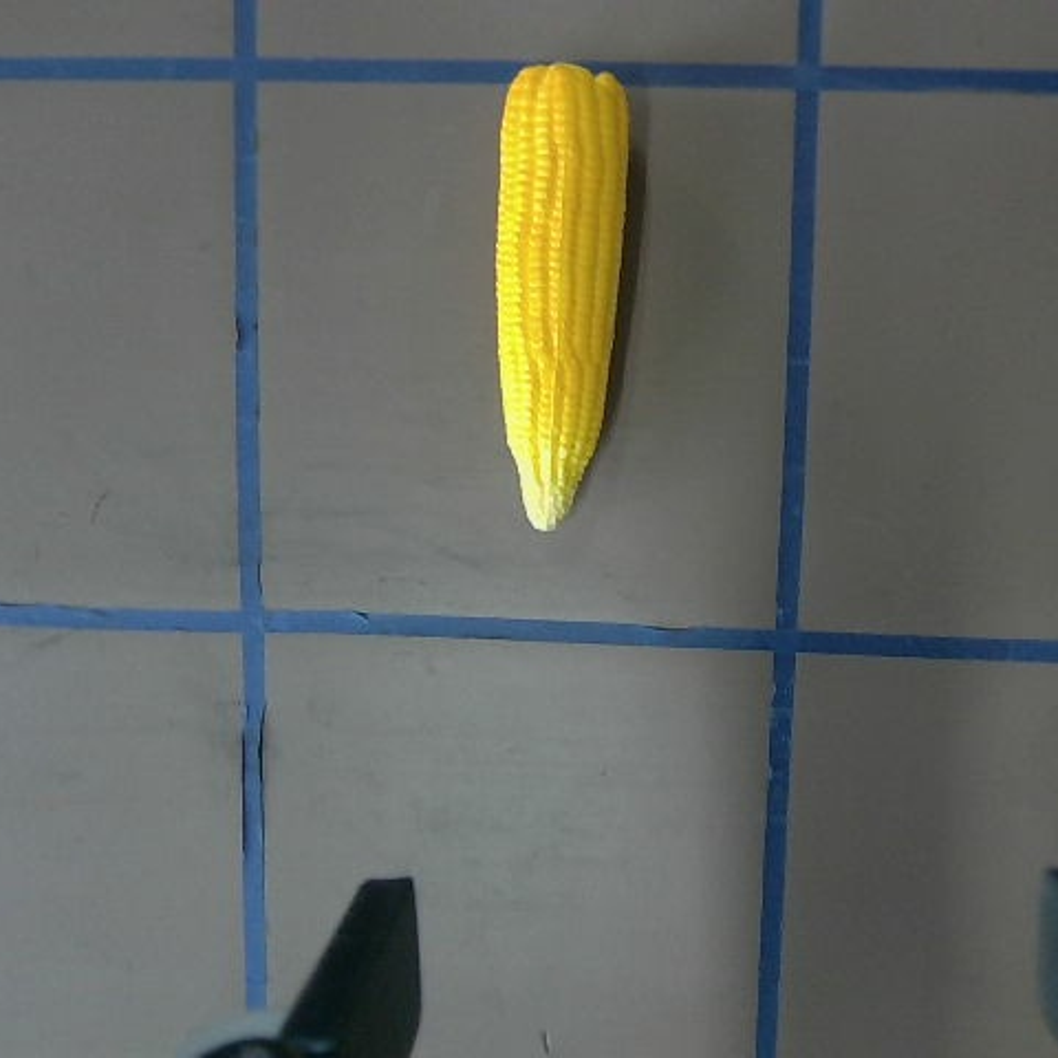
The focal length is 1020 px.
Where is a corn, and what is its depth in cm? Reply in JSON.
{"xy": [563, 115], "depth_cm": 39.7}
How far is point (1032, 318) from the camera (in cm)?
43.5
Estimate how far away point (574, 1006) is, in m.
0.483
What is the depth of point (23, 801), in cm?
48.5
